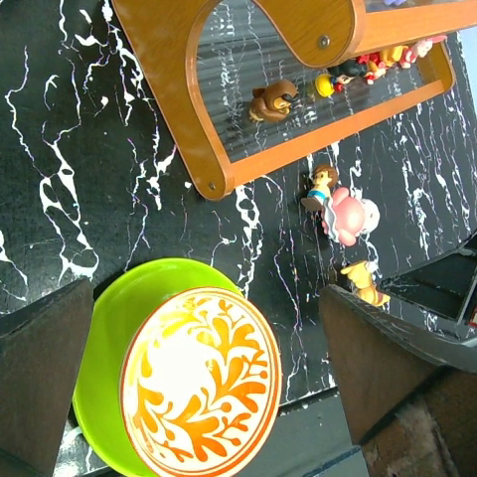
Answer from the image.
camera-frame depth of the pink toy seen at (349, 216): 38.4 centimeters.
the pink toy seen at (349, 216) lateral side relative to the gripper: Right.
